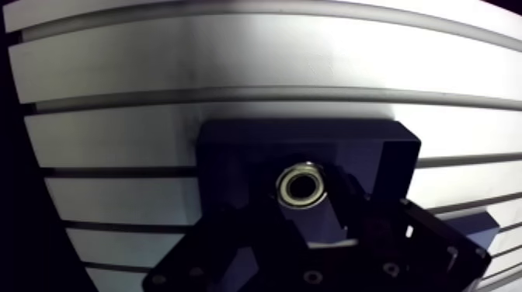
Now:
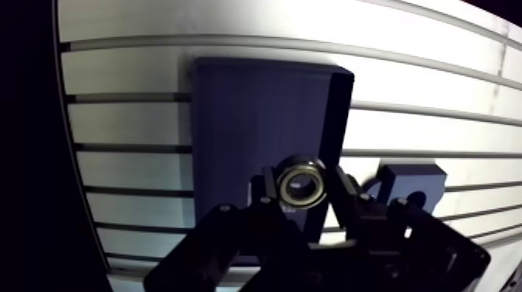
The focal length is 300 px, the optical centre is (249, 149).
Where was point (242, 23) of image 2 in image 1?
[266, 70]
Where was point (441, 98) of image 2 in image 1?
[500, 142]
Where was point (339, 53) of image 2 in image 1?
[393, 101]
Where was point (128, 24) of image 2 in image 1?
[106, 78]
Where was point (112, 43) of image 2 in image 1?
[90, 102]
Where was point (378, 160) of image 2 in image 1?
hidden
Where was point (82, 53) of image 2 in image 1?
[53, 116]
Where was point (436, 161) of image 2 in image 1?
[487, 208]
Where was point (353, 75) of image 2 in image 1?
[418, 142]
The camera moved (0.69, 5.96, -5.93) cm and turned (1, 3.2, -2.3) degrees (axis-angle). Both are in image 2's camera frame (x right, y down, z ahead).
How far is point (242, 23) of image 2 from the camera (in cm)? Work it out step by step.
In image 1: (266, 70)
Lens distortion: too large to triangulate
Estimated depth ≈ 22.4 cm
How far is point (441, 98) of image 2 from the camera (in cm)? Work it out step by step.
In image 1: (500, 142)
Lens distortion: too large to triangulate
Estimated depth ≈ 26.3 cm
